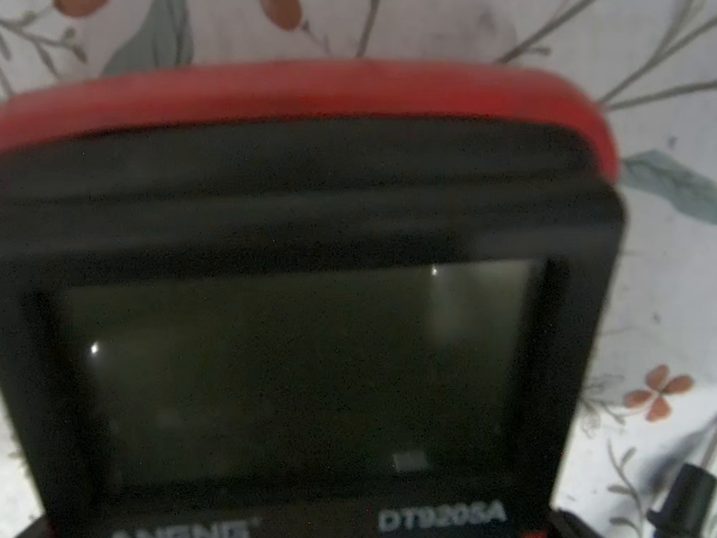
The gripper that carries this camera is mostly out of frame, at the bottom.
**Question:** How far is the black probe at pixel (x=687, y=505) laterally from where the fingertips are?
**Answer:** It's 0.089 m right.

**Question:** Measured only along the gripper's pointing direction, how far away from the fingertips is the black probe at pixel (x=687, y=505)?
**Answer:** The black probe at pixel (x=687, y=505) is 0.016 m ahead.

